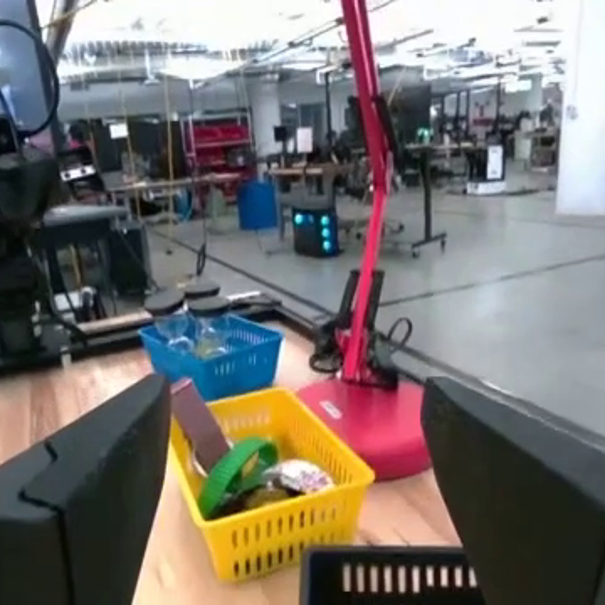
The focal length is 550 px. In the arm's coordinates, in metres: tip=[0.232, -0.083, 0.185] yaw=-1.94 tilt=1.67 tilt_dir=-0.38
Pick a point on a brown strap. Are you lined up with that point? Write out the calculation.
Brown strap: at (197, 427)
Where the gripper would land, going straight down: below the image
Error right in the image: about -0.062 m
Error up in the image: about 0.285 m
Image right, in the arm's axes = (cos(yaw), sin(yaw)) = (cos(-1.94), sin(-1.94)) = (-0.361, -0.933)
Image up, in the arm's axes = (-sin(yaw), cos(yaw)) = (0.933, -0.361)
Move = error right * image right + error up * image up = -0.062 * (-0.361, -0.933) + 0.285 * (0.933, -0.361) = (0.288, -0.045) m
New position = tip + move = (0.232, -0.083) + (0.288, -0.045) = (0.520, -0.128) m
Length of the move = sqrt(0.288^2 + (-0.045)^2) = 0.291 m
Lined up (within 0.02 m)? 0.291 >= 0.02, so no
